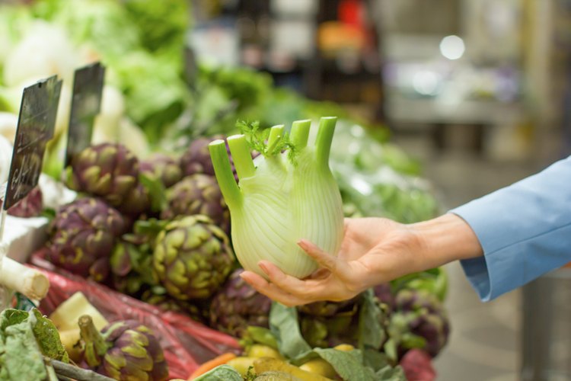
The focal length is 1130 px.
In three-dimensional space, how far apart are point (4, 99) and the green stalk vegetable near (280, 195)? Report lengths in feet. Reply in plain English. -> 1.9 feet
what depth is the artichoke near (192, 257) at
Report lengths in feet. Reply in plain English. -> It's about 4.2 feet away.
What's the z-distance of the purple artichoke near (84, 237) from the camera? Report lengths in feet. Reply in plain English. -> Approximately 4.3 feet.
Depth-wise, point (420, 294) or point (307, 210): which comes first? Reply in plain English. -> Point (307, 210), it seems.
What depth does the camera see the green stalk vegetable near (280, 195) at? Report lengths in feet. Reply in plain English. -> Close to 3.7 feet.
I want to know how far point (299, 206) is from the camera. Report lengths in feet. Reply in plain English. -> 3.7 feet from the camera.
